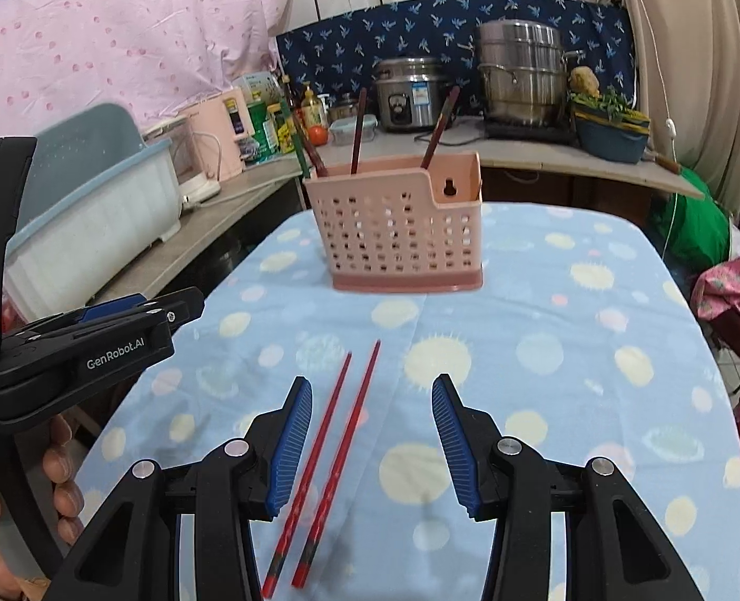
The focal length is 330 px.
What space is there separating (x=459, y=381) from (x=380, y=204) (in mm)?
189

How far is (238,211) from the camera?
56.2 cm

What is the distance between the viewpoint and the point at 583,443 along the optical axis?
19.7cm

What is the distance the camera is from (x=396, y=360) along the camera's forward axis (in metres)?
0.308

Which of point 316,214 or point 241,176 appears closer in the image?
point 316,214

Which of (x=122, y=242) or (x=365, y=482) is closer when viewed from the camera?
(x=365, y=482)

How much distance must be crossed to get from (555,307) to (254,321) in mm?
359

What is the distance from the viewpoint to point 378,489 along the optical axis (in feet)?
0.698

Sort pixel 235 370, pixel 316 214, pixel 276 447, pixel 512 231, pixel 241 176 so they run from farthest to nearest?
pixel 241 176 → pixel 512 231 → pixel 316 214 → pixel 235 370 → pixel 276 447

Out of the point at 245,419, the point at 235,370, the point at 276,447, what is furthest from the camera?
the point at 235,370

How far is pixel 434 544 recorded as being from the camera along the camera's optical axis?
6.75 inches

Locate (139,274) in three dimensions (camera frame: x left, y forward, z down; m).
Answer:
(0.375, 0.434, -0.043)

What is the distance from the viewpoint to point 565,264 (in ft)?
1.221

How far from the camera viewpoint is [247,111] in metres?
0.730

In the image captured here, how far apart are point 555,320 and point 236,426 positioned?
1.104 feet

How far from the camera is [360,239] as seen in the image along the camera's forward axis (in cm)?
36.1

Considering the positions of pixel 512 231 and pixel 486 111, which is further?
pixel 486 111

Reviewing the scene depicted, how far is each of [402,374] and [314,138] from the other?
953mm

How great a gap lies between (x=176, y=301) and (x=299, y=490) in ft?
0.546

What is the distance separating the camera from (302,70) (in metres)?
1.155

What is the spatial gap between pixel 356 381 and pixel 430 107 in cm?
93.5

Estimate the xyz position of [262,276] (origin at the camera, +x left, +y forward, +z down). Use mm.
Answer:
(165, 480, -37)

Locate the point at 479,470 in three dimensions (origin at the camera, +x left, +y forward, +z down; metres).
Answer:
(-0.027, 0.069, 0.041)
